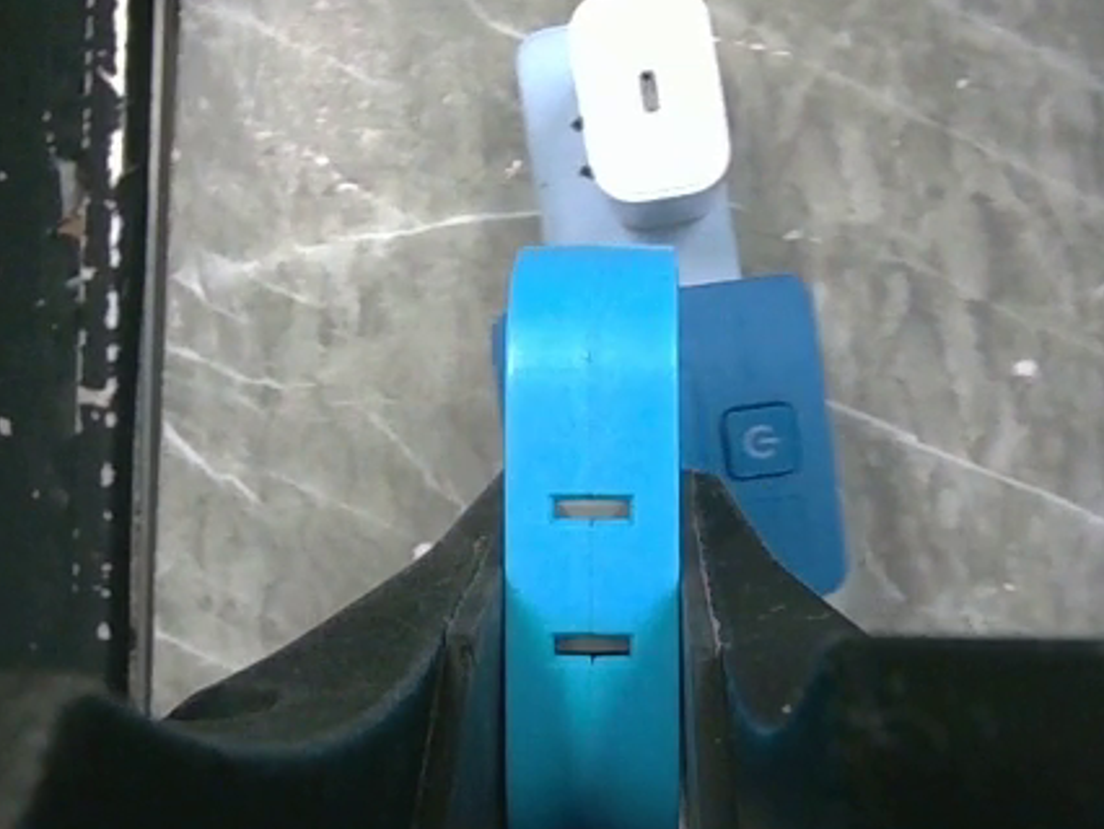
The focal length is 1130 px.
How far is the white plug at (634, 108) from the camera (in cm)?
22.3
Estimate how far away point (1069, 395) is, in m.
0.289
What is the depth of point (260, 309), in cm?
29.3
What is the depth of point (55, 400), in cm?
29.2
